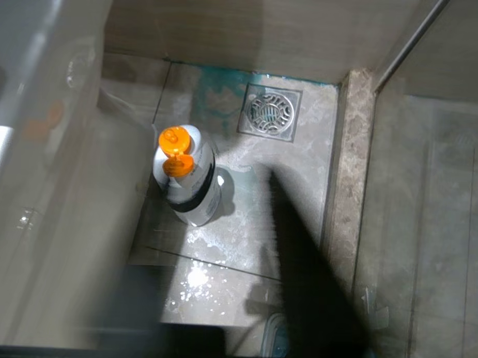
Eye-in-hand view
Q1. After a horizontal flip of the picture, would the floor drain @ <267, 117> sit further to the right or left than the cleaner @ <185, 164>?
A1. left

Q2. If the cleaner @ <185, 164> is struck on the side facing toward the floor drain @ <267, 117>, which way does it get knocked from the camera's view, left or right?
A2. left

